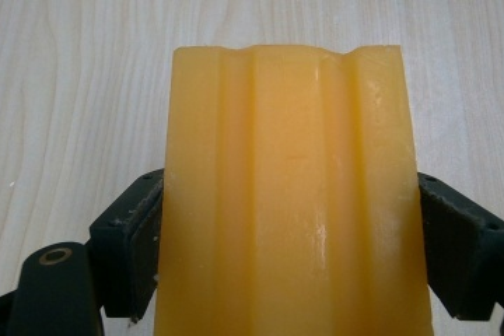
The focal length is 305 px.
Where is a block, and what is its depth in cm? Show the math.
Position in the image: (291, 195)
Endpoints: (164, 190), (418, 190)
Size in the image = 418 - 164 = 254 px
True size ≈ 6.6 cm
Depth = focal length × true size / size in the image = 305 × 6.6 / 254 = 7.9 cm
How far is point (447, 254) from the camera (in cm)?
7.3
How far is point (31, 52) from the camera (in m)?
0.20
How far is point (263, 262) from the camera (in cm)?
7.3
